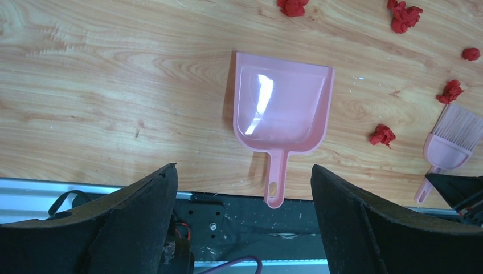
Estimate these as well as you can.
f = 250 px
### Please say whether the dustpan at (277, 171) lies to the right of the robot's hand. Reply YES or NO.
YES

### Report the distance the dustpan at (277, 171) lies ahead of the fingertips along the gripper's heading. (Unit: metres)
0.104 m

